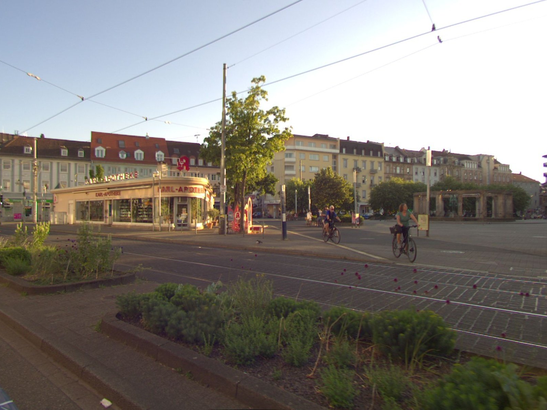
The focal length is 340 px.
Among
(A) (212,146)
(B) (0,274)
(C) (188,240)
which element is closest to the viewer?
(B) (0,274)

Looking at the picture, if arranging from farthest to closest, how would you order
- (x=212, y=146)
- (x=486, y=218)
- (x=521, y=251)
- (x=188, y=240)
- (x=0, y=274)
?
(x=486, y=218) → (x=212, y=146) → (x=188, y=240) → (x=521, y=251) → (x=0, y=274)

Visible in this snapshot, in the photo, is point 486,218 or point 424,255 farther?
point 486,218

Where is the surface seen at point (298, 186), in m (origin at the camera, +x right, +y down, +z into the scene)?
(4.24, -3.16, 60.26)

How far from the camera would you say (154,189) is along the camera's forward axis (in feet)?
86.2

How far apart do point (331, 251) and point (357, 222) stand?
1802 centimetres

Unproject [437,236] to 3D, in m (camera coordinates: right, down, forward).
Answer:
(9.80, 1.83, 21.25)

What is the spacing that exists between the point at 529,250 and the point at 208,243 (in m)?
13.3

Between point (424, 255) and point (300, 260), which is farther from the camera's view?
point (424, 255)

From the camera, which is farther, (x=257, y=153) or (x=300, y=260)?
(x=257, y=153)

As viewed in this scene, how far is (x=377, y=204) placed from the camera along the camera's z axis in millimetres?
67137

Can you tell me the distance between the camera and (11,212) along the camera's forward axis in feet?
186

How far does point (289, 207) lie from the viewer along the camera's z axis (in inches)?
2332

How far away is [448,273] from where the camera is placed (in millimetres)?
8642

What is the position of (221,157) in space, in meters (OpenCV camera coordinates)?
(-3.34, -2.97, 21.58)

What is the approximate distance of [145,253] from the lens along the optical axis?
1228 cm

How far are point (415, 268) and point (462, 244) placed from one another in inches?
332

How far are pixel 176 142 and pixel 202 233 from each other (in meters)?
59.2

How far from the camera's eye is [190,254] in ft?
40.6

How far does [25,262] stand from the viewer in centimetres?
788

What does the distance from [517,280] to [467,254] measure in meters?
5.13

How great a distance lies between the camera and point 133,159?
221 ft

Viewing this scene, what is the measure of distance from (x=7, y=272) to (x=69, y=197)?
33734 mm
